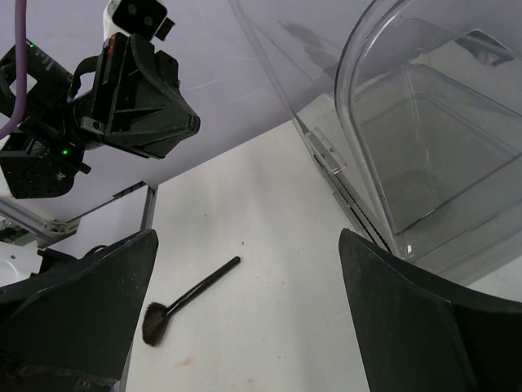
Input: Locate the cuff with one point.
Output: There isn't a cuff in this view.
